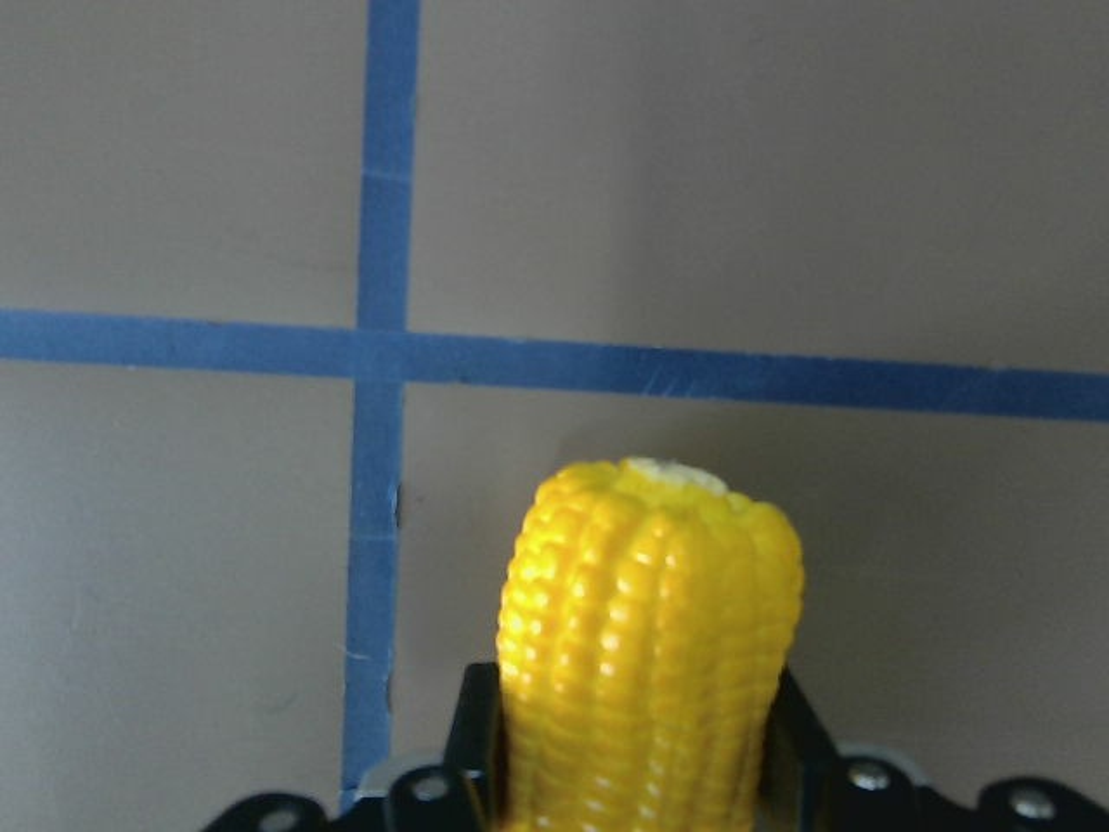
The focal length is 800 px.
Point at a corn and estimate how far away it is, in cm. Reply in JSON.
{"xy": [652, 593], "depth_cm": 12.4}
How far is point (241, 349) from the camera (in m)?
0.157
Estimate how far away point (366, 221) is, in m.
0.155
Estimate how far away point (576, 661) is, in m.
0.126
